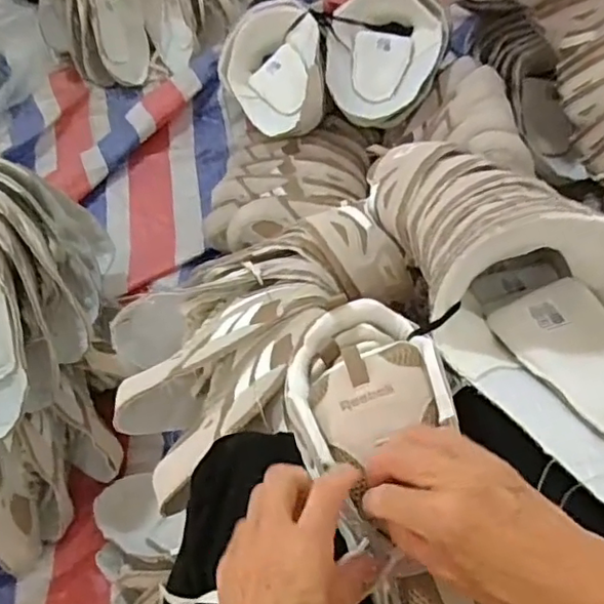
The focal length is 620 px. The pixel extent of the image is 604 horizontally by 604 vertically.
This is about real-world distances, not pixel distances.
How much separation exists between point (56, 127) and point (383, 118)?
0.65 metres

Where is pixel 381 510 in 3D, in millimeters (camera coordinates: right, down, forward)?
(41, 108, 322)

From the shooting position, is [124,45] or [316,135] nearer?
[316,135]

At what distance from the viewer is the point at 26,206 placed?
0.73 metres

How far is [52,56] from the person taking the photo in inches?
49.57

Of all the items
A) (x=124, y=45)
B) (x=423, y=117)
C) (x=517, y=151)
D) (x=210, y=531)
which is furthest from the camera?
(x=124, y=45)

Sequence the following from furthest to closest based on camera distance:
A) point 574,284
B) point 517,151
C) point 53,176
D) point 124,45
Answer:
point 124,45, point 53,176, point 517,151, point 574,284

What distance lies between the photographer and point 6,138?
3.776ft

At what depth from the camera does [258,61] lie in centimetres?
100.3

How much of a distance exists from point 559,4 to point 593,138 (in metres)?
0.20

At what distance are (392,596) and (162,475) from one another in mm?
237

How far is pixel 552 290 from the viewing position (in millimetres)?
524

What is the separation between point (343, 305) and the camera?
0.46m

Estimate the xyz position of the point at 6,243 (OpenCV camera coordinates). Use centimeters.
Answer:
(-32.2, -6.4, 65.5)

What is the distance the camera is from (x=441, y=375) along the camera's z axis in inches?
15.57

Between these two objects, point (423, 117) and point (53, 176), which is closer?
point (423, 117)

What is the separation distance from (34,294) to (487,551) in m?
0.56

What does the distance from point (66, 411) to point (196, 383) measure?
8.13 inches

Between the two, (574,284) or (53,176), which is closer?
(574,284)

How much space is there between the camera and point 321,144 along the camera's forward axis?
0.94m

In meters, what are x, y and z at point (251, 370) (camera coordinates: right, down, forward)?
(-0.046, 0.063, 0.561)

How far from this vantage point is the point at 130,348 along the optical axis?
0.66 m

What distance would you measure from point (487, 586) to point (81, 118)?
3.761ft
